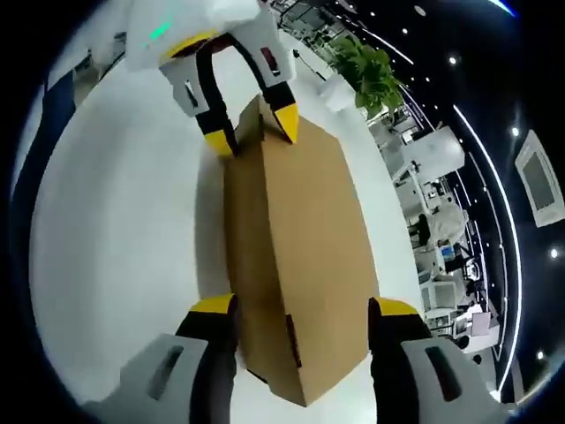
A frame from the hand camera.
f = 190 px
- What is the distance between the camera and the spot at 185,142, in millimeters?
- approx. 188 mm
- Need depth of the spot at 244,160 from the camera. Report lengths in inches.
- approx. 6.6 in
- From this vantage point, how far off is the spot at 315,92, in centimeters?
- approx. 59.8 cm
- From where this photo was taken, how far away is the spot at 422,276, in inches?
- approx. 74.0 in
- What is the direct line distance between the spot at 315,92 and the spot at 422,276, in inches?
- approx. 93.4 in
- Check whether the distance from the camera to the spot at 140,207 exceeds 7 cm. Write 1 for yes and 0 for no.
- 1
